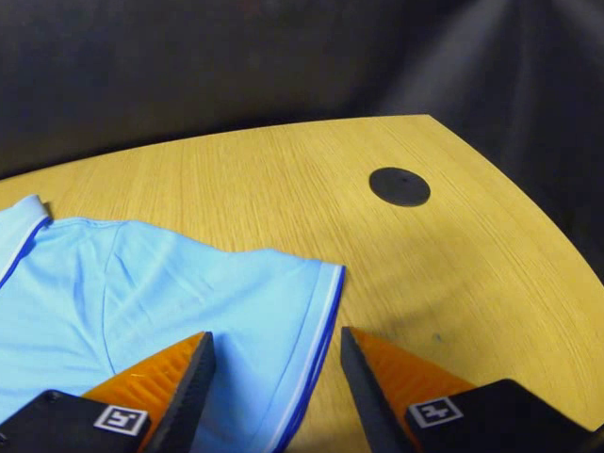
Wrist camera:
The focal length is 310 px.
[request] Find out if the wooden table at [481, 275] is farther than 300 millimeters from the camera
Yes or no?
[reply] No
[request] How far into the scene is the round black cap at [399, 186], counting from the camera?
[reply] 247 millimeters
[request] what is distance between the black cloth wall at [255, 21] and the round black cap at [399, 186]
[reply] 224 millimeters
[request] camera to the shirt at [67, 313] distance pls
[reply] 140 millimeters
